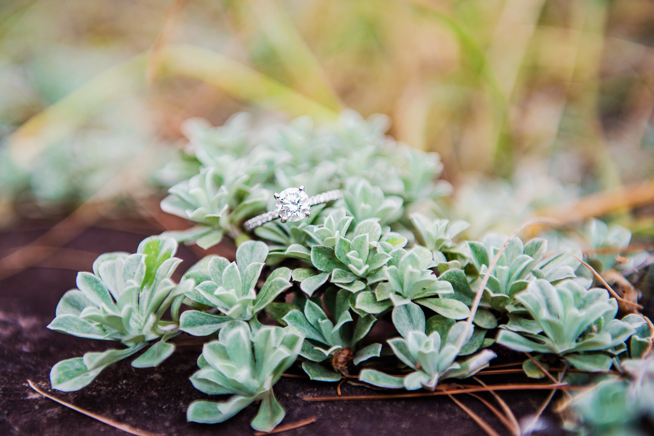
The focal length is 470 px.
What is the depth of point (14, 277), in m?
0.12
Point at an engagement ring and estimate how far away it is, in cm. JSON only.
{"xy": [292, 206], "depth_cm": 9.0}
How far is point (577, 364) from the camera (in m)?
0.08
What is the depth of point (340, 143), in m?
0.12
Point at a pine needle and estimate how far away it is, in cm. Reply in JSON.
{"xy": [445, 393], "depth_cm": 8.1}
